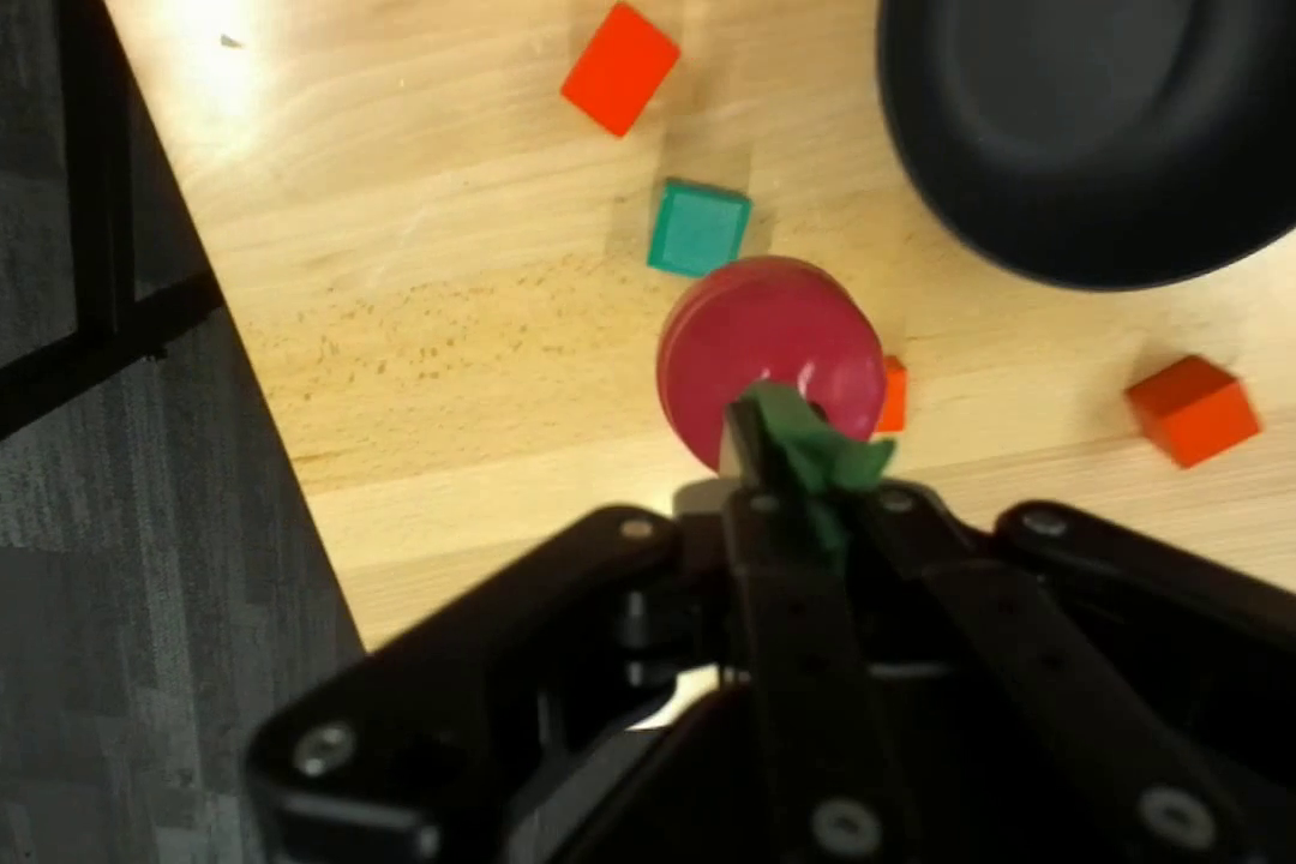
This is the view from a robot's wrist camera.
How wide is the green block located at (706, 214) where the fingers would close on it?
Maybe 0.033 meters.
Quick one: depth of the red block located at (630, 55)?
About 0.299 meters from the camera.
